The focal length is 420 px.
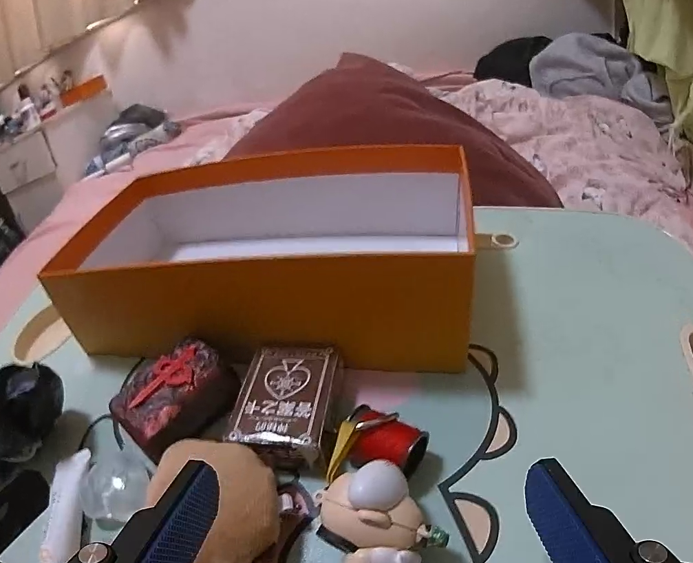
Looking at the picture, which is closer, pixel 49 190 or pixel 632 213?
pixel 632 213

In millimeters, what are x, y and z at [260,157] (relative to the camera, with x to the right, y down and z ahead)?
(-59, -85, 278)

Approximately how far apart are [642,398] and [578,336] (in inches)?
1.96

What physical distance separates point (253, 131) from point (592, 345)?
0.368 m

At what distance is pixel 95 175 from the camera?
131.4 centimetres

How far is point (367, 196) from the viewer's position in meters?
0.281

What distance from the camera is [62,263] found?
227 millimetres

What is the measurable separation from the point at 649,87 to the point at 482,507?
3.651ft

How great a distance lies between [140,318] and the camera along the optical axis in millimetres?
205

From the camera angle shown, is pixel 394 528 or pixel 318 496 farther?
pixel 318 496

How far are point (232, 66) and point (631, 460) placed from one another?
1.591 meters

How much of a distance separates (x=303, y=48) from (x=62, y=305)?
4.451 feet

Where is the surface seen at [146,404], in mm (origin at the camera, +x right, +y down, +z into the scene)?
(-89, 51, 167)

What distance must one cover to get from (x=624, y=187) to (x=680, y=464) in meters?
0.601

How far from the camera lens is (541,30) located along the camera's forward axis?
43.14 inches

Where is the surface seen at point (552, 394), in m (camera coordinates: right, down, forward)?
(0.096, 0.050, 0.176)

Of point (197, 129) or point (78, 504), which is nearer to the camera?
point (78, 504)

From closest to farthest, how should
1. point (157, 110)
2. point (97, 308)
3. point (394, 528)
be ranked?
1. point (394, 528)
2. point (97, 308)
3. point (157, 110)

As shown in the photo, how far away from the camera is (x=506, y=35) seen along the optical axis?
1.139 metres

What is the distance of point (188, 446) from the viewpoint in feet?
0.485

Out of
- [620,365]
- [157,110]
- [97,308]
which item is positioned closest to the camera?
[620,365]

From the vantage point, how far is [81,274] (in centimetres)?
19.2

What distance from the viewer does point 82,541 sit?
0.457 ft
